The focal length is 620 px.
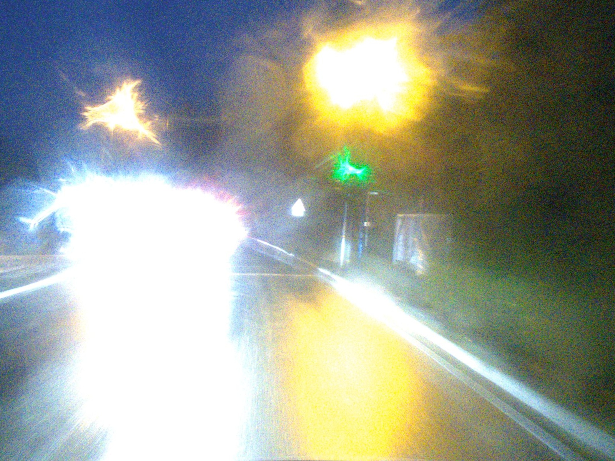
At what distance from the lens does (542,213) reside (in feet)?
26.9

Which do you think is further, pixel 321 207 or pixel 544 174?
pixel 321 207

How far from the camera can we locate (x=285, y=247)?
4096 centimetres

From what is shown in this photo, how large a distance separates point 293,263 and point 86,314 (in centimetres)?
3092

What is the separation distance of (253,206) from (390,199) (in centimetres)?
1292

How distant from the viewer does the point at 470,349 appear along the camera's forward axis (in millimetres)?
7331

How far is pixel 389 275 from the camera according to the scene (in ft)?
57.0

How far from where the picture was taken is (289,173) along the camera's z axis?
40.9 m

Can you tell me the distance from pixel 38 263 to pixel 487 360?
17.3m

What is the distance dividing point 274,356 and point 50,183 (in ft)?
74.5

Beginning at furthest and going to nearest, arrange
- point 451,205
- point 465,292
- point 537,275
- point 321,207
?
point 321,207, point 451,205, point 465,292, point 537,275

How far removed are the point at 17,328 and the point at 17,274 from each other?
796 cm

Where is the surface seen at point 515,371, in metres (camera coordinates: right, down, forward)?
(2.11, 1.36, 6.34)

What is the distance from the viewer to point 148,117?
25.7 metres

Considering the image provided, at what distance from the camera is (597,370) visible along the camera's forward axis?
22.1 feet

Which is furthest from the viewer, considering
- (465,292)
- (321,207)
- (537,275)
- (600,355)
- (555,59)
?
(321,207)

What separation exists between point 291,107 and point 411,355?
43.8 metres

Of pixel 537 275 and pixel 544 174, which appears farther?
pixel 537 275

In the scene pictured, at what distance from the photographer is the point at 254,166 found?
134 ft

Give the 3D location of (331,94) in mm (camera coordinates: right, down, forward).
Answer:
(1821, -9748, 46747)

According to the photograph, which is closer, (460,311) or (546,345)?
(546,345)

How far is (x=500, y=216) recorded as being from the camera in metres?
8.59

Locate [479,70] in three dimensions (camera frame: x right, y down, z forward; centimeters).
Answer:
(309, -275, 1122)
